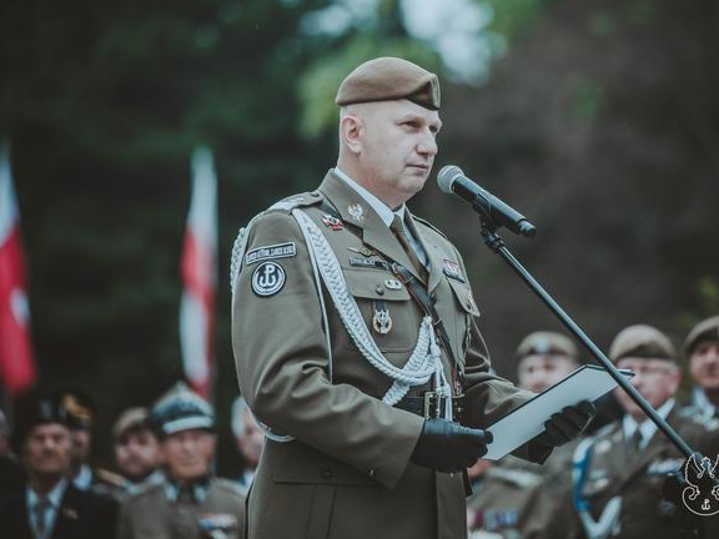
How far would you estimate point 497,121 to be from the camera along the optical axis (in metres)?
36.7

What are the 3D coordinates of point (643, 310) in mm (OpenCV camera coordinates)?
(3984, 569, 31748)

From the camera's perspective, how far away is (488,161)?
3732 centimetres

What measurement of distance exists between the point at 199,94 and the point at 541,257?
50.4 ft

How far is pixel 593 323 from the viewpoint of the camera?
32.0m

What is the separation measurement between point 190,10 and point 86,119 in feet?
13.9

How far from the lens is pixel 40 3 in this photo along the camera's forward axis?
47.9 m

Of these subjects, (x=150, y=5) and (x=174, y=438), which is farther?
(x=150, y=5)

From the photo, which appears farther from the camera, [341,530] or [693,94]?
[693,94]

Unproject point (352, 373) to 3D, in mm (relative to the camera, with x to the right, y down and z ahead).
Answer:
(-22, 333, 7230)

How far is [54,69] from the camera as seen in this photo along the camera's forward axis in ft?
156

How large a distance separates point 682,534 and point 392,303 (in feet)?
6.00

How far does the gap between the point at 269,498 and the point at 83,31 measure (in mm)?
42373

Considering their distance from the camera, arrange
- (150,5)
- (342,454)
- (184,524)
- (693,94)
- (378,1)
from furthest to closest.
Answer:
(150,5) → (378,1) → (693,94) → (184,524) → (342,454)

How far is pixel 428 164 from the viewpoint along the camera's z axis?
7868 mm

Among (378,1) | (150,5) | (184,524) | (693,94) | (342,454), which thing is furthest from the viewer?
(150,5)

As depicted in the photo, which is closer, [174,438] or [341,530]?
[341,530]

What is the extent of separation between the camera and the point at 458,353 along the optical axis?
789cm

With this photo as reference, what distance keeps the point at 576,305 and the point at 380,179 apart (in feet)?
83.4

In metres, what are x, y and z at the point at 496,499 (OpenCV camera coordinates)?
(0.94, 1.58, 15.55)

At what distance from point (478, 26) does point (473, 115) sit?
149 inches

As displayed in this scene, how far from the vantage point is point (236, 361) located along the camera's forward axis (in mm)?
7272

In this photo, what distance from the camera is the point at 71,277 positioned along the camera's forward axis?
152 ft
